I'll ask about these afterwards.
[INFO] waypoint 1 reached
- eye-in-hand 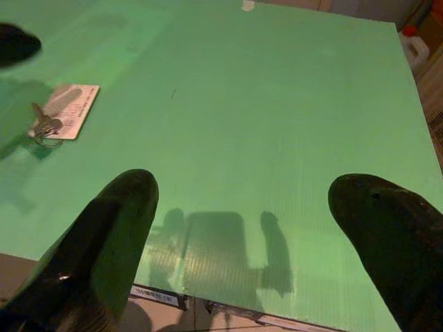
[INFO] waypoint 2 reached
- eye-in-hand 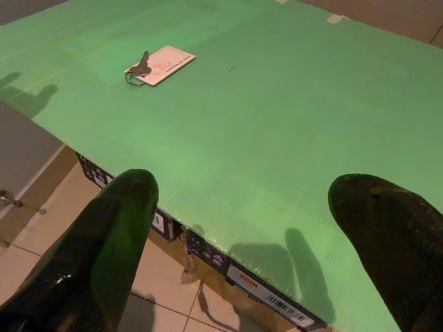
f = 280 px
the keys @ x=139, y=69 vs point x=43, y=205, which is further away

Point x=43, y=205

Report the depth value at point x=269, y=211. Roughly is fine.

23 centimeters

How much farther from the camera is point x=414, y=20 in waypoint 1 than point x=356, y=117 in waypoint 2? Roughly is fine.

62 centimeters

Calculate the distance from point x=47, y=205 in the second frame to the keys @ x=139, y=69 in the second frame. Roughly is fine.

73 centimeters

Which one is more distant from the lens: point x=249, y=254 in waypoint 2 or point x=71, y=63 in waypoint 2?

Point x=71, y=63 in waypoint 2

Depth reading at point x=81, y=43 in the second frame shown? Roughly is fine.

37 centimeters

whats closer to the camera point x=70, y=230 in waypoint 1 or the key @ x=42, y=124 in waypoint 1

Point x=70, y=230 in waypoint 1

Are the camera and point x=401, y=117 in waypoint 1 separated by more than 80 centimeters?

No

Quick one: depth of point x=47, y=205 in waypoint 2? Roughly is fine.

86 centimeters

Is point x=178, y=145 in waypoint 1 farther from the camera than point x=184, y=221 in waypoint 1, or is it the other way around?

Point x=178, y=145 in waypoint 1

